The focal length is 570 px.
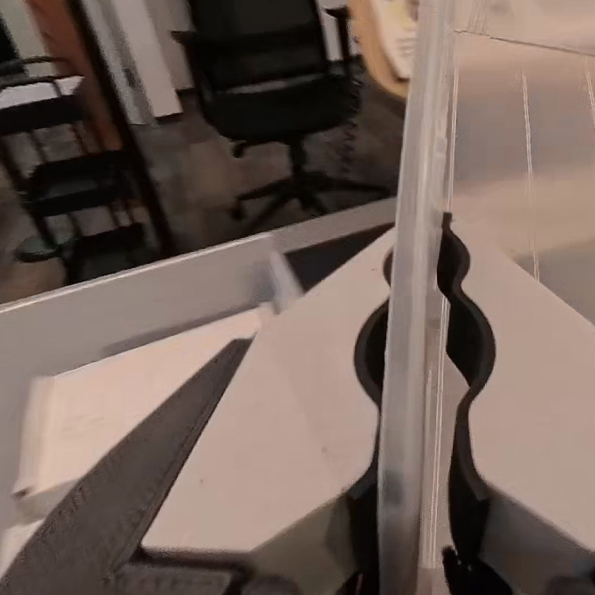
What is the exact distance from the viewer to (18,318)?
0.43 meters

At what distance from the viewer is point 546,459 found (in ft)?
0.22

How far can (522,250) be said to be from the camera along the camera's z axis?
213mm

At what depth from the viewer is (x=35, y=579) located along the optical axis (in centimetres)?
6.9

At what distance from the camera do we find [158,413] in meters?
0.09

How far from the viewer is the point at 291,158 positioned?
6.959 feet

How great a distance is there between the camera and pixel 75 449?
365 millimetres

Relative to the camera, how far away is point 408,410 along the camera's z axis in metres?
0.09
